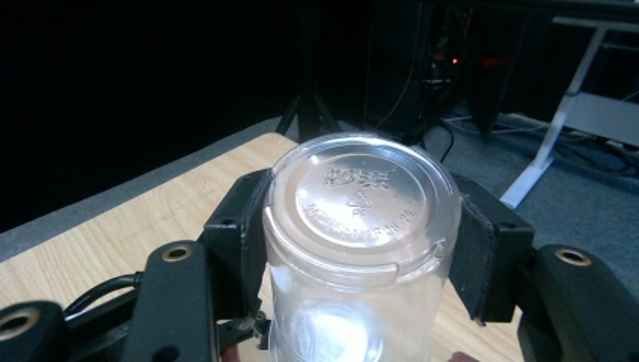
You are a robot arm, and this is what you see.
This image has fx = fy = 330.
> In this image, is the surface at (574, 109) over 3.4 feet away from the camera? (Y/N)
Y.
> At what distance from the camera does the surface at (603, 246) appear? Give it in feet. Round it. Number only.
4
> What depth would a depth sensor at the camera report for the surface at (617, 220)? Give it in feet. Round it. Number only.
4
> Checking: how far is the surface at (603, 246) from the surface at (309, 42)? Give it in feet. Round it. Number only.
4
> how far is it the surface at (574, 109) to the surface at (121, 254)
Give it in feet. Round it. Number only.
5
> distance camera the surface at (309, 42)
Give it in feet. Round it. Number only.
5
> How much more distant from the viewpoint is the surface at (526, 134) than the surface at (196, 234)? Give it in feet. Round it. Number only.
4
